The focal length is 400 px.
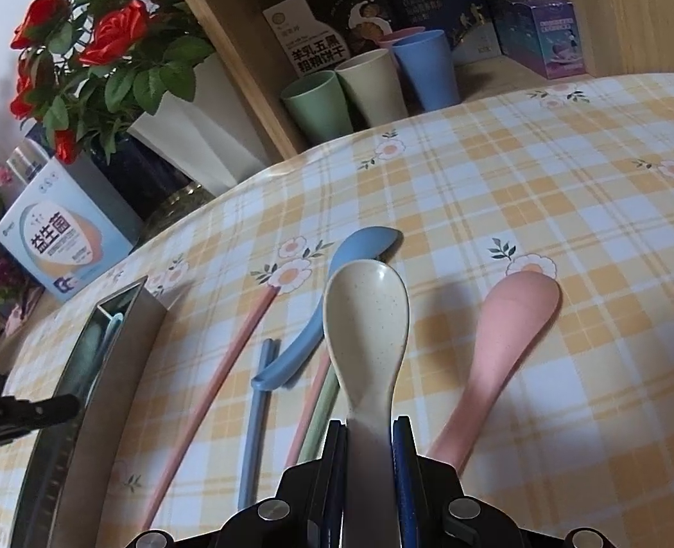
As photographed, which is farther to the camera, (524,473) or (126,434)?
(126,434)

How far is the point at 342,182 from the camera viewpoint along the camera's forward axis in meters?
0.388

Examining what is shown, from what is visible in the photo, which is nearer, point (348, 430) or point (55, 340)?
point (348, 430)

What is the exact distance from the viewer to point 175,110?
0.402 metres

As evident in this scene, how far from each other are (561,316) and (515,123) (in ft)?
0.803

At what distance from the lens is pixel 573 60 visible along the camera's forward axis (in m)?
0.423

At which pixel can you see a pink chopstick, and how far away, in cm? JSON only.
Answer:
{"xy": [210, 394], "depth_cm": 24.9}

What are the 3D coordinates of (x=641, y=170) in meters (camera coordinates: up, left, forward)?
(0.090, -0.225, 0.229)

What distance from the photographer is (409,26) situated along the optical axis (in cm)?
56.6

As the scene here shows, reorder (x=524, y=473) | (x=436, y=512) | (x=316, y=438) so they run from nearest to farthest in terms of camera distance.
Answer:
(x=436, y=512) → (x=524, y=473) → (x=316, y=438)

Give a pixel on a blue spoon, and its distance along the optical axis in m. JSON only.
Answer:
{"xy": [357, 247], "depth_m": 0.266}

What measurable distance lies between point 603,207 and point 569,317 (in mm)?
100

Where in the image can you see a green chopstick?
(321, 414)

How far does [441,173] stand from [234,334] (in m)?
0.213

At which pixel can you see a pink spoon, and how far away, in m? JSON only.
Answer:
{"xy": [493, 350], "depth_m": 0.182}

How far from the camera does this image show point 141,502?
0.212 metres

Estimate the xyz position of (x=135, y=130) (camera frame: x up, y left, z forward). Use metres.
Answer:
(0.182, 0.245, 0.418)

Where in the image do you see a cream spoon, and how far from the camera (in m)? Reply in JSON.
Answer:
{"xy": [368, 331], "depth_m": 0.145}

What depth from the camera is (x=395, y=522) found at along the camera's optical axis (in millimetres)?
91

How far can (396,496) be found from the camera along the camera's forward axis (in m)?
0.096

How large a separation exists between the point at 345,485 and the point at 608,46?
538mm

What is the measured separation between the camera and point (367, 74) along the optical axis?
434mm

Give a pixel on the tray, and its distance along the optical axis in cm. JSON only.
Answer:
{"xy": [112, 401], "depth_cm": 27.0}
